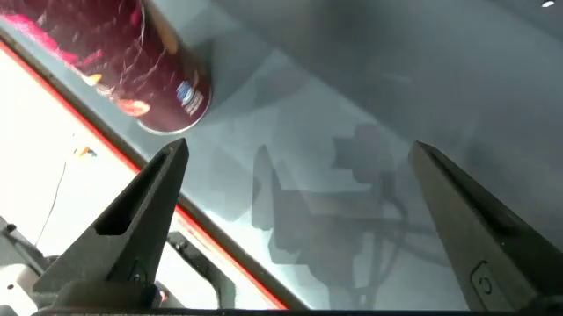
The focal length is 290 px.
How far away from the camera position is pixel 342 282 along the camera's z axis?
0.674 ft

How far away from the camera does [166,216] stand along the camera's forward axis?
0.10 metres

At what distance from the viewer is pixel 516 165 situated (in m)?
0.22

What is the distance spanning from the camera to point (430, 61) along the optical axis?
0.25 metres

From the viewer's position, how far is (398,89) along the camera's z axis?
0.791 ft

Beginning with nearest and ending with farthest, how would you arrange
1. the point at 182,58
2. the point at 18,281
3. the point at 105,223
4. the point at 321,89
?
the point at 105,223
the point at 182,58
the point at 321,89
the point at 18,281

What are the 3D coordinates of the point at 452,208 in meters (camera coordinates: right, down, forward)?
(0.056, 0.016, 0.091)

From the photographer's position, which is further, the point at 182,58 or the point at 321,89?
the point at 321,89

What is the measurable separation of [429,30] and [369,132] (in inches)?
4.47

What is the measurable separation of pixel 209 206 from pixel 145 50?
0.12m

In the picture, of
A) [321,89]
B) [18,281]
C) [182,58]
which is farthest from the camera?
[18,281]

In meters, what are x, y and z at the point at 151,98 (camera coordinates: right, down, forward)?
(-0.081, -0.038, 0.181)

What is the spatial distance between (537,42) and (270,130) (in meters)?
0.24

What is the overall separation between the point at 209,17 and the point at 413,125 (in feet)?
0.68

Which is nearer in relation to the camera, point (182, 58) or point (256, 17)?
point (182, 58)

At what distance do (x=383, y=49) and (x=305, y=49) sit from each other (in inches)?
2.69

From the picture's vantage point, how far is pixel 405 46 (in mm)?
250

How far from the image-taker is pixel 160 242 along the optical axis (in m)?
0.09

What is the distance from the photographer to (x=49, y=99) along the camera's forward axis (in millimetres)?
246

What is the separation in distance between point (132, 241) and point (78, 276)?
0.01 meters

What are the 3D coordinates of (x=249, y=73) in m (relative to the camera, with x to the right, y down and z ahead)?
(-0.027, -0.074, 0.249)

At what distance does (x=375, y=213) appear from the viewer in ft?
0.71
